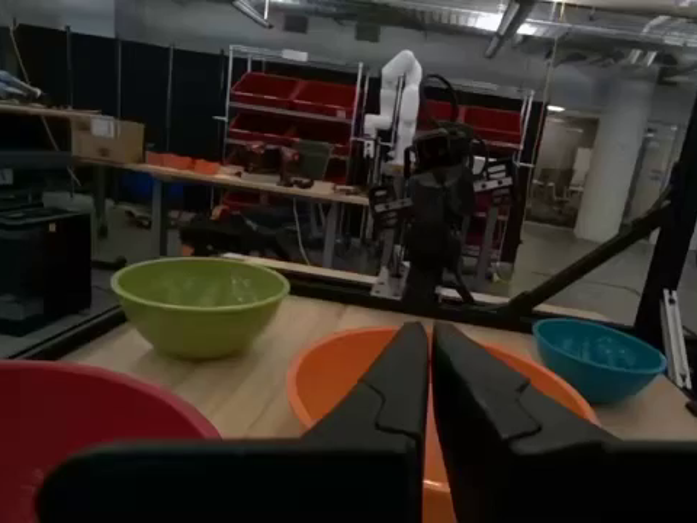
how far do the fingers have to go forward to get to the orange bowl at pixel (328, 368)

25.4 cm.

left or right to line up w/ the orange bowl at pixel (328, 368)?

Left.

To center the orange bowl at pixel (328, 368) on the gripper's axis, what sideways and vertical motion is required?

Left by 6.9 cm, down by 16.4 cm.

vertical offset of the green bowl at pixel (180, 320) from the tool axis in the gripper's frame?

Down by 15.5 cm.

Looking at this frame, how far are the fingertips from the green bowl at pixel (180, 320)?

42.6 cm.

